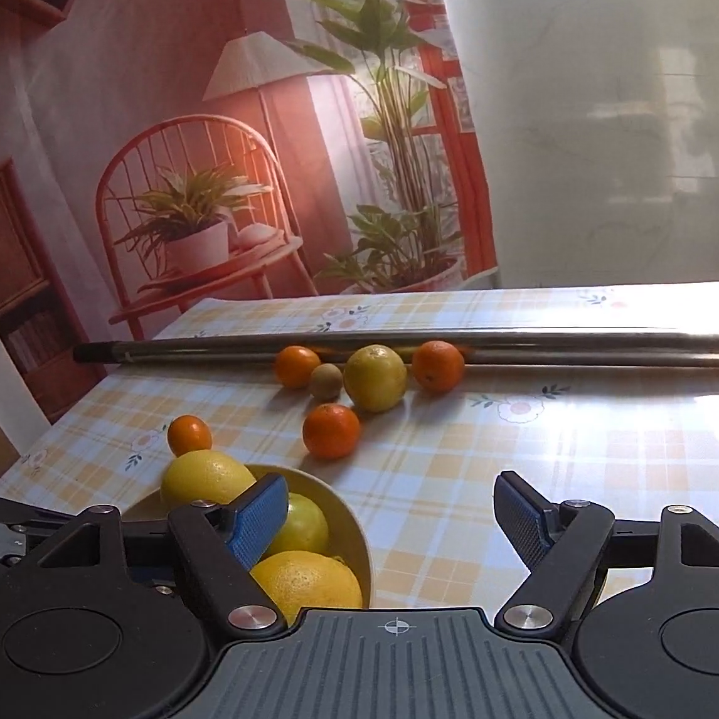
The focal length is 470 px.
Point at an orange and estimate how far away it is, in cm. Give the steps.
Location: (330, 431)
Endpoints: (302, 431), (360, 431)
Apparent span = 360 - 302 = 58 px
True span ~ 3.8 cm
Distance = focal length * true span / apparent span = 470 * 3.8 / 58 = 30.8 cm
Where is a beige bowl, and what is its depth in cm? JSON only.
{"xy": [348, 541], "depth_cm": 21.4}
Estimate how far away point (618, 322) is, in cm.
35.7
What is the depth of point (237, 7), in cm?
70.5
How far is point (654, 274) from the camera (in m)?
1.253
